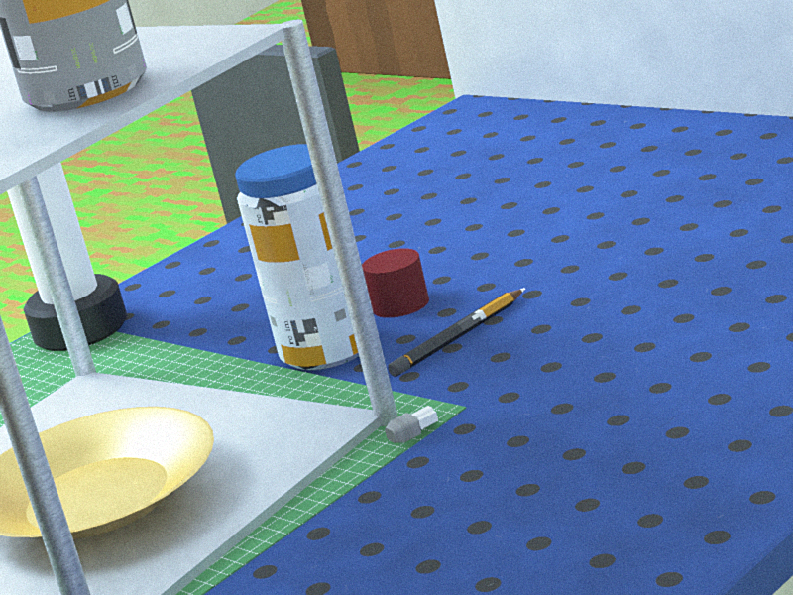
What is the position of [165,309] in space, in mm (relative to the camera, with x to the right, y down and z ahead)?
(-186, 10, 1551)

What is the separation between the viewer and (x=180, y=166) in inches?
173.33

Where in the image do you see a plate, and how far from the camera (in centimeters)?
[108,468], 127.7 centimeters

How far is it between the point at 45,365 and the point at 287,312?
24.3 centimetres

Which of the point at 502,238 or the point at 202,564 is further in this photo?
the point at 502,238

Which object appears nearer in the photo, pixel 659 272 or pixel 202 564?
pixel 202 564

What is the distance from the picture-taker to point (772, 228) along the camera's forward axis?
1.436m

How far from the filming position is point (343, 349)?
136.7cm

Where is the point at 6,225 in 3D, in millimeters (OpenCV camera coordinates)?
(-866, -160, 4278)

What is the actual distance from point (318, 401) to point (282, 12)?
4.313 meters

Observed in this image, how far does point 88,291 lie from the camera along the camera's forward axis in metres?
1.517

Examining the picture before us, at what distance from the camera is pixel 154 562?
45.47 inches

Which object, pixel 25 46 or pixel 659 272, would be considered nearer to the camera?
pixel 25 46

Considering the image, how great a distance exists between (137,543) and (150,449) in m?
0.113

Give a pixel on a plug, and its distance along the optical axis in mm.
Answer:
(409, 424), 1239 mm

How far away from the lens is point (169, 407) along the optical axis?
53.40 inches

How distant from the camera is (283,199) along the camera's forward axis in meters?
1.323

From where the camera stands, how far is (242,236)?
1.670 metres

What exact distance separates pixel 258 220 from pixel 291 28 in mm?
202
